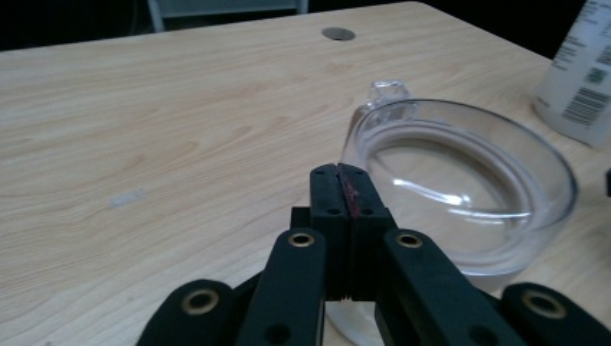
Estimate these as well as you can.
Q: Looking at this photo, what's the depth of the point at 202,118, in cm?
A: 28.8 cm
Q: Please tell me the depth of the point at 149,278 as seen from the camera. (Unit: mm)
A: 180 mm
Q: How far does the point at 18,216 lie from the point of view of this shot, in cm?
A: 20.1 cm
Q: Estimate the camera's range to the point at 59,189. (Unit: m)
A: 0.219 m
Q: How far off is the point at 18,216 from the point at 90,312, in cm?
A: 9.2 cm
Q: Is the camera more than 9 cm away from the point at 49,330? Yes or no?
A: Yes
